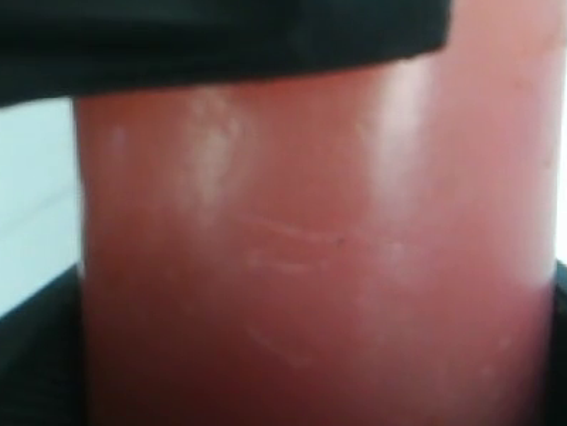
Need depth of the surface at (189,222) from the camera. [inches] A rough figure will do. Digits only.
3

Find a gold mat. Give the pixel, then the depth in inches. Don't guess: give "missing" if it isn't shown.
missing

whether the glossy red wall at (322,308) is farther from the viewer than the surface at (24,169)
Return a boolean. Don't guess: give "missing" if it isn't shown.
false

